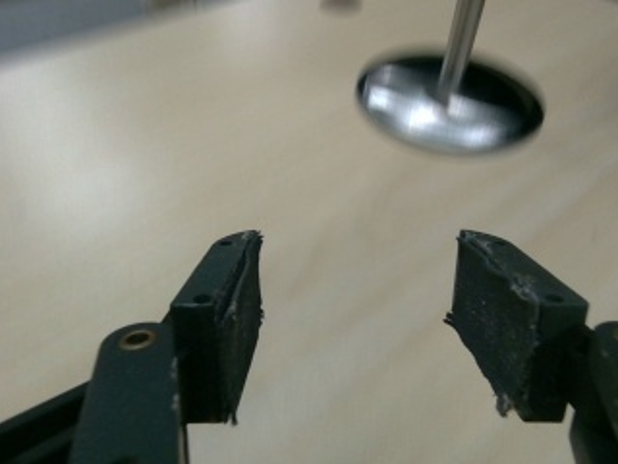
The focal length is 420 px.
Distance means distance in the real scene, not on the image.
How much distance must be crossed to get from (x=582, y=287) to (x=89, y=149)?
1.313 ft

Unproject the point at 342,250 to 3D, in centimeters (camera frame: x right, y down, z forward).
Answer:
(2.3, 1.2, 28.4)

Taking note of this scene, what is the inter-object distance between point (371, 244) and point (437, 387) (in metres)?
0.10

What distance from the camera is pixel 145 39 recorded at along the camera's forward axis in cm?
55.5

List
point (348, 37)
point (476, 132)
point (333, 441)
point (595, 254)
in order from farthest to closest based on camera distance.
point (348, 37) > point (476, 132) > point (595, 254) > point (333, 441)

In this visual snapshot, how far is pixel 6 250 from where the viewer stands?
0.29 meters

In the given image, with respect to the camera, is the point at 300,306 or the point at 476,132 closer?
the point at 300,306

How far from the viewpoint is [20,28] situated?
1290mm

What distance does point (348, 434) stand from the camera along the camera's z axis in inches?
7.94

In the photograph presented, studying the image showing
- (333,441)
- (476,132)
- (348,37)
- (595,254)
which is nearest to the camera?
(333,441)

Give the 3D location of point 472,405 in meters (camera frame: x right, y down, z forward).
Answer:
(0.083, 0.088, 0.208)

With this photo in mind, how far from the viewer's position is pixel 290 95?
1.440 ft

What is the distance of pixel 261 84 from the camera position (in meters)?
0.46

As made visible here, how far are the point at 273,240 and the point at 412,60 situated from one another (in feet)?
1.06

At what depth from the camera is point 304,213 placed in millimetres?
310

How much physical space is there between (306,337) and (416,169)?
179 millimetres

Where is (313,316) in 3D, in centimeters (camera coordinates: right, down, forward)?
(0.3, 5.0, 25.0)

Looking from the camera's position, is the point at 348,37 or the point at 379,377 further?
the point at 348,37

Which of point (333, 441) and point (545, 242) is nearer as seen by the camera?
point (333, 441)

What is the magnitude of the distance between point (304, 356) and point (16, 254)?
21.1 cm

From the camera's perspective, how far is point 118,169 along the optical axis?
356 millimetres

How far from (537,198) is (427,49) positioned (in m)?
0.28

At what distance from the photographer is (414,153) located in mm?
360
